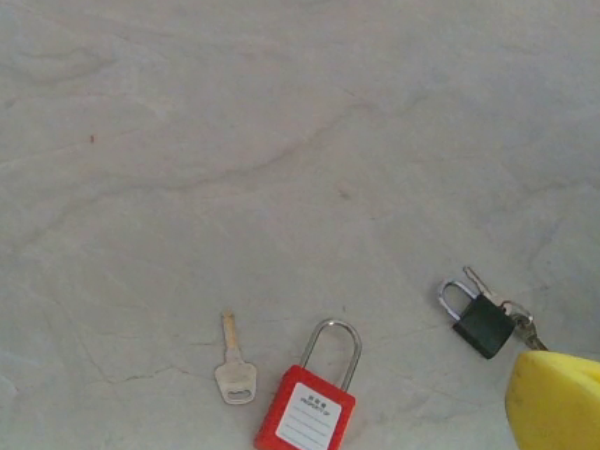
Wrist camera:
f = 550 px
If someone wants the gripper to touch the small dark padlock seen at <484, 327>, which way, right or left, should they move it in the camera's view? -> right
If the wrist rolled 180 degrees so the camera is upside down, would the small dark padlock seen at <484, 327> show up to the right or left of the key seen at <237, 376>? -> left
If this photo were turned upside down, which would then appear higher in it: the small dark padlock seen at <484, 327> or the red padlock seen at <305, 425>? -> the red padlock
